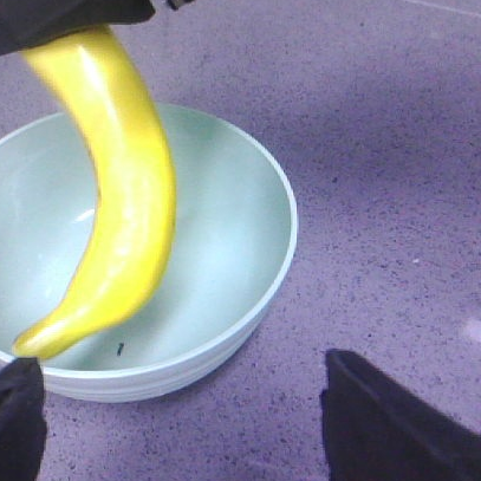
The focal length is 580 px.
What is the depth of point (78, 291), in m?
0.255
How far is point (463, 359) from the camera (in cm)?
36.1
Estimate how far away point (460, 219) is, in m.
0.433
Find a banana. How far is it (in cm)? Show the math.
Pixel: (85, 66)
Endpoints: (92, 332), (101, 26)
Apparent size = sqrt((101 - 92)^2 + (332 - 26)^2) = 306 px
Actual size: about 12.6 cm
Depth = focal length * actual size / apparent size = 580 * 12.6 / 306 = 23.9 cm
